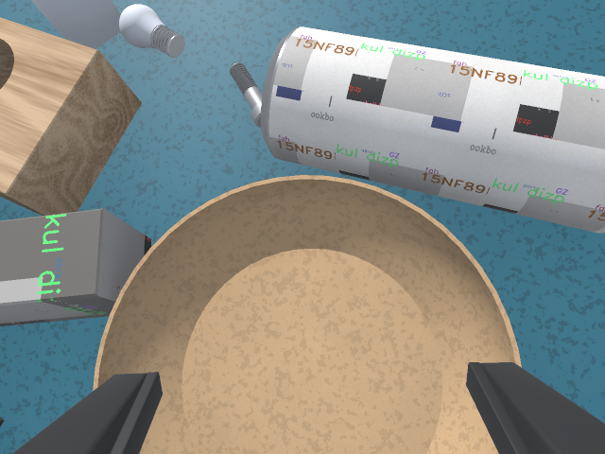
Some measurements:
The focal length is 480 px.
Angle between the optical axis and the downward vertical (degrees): 20
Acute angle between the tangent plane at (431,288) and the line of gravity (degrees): 45
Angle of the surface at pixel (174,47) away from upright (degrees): 1
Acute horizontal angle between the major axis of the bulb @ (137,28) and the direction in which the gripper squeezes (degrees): 37
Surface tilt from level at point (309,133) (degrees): 58
